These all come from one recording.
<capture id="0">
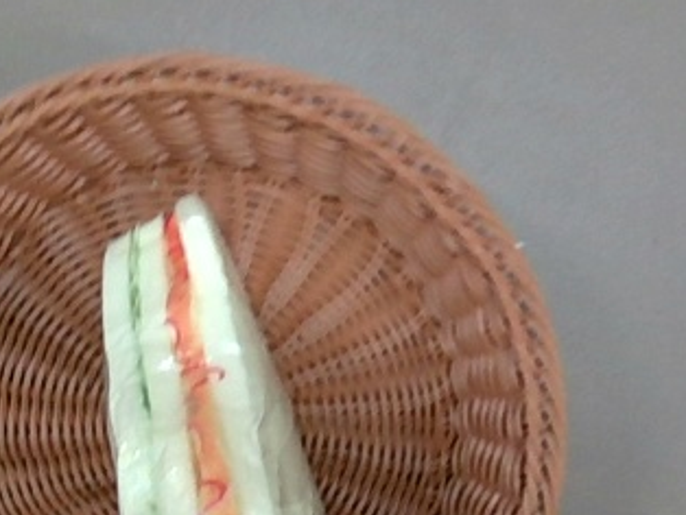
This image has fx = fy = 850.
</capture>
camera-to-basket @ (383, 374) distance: 36.4 cm
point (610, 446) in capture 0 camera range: 38.5 cm
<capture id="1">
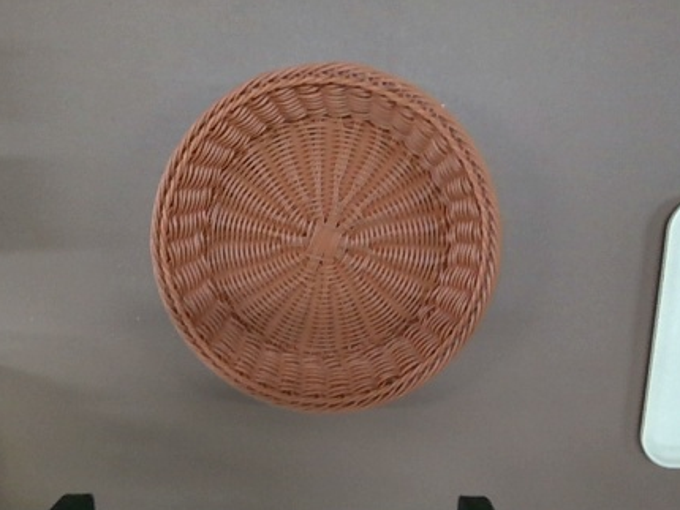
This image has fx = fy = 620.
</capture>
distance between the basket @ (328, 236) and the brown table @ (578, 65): 26.5 cm
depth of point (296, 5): 54.8 cm
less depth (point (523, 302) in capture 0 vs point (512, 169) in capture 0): Point (523, 302) in capture 0
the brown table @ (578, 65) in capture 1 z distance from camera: 55.6 cm
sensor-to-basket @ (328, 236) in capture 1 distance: 55.7 cm
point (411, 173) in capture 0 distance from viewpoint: 31.9 cm
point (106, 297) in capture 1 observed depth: 57.8 cm
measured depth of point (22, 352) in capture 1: 58.4 cm
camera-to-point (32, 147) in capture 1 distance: 56.1 cm
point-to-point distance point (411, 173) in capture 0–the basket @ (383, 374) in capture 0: 9.3 cm
